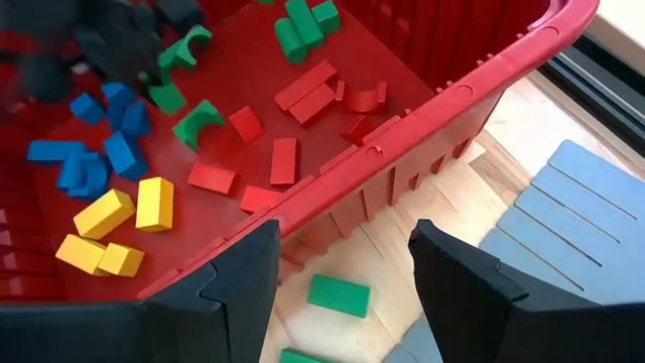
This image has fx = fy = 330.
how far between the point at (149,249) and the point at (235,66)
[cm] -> About 28.4 cm
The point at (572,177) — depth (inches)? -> About 14.0 in
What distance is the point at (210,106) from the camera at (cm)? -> About 43.3 cm
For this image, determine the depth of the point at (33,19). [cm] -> About 23.7 cm
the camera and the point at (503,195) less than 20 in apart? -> Yes
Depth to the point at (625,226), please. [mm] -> About 330 mm
